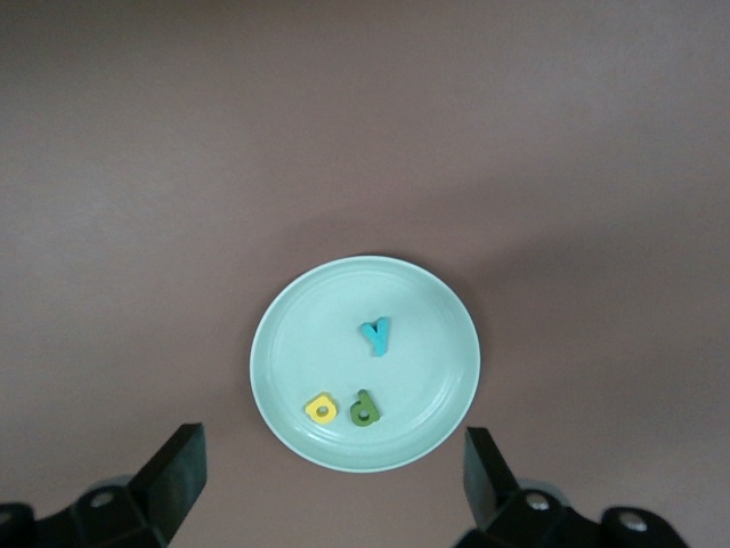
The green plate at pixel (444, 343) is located 0.247 m from the end effector's fingertips.
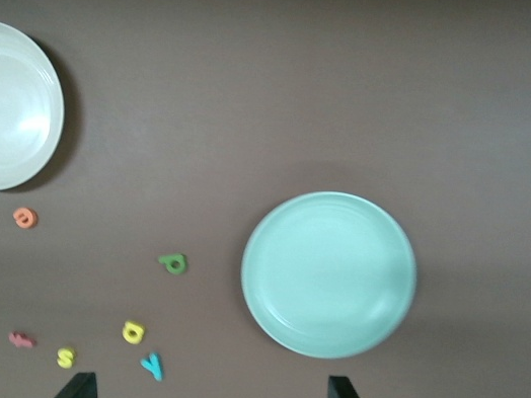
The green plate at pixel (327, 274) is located 0.339 m from the end effector's fingertips.
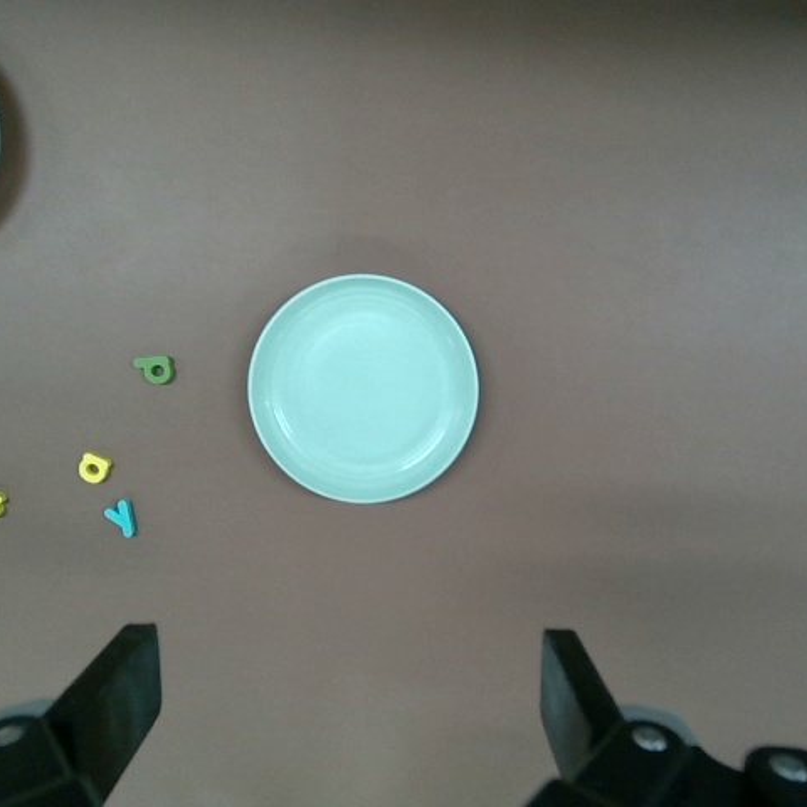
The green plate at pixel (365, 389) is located 0.428 m from the end effector's fingertips.
